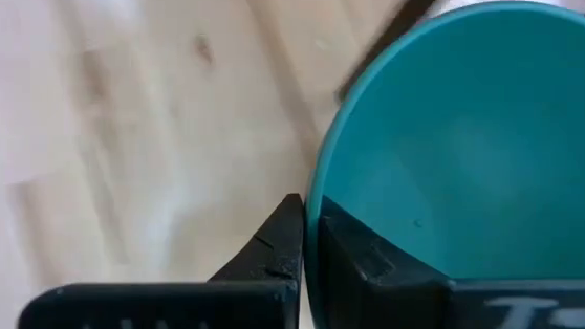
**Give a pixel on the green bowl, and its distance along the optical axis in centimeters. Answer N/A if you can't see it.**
(471, 147), 14 centimeters

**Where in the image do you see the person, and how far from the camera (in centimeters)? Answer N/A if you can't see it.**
N/A

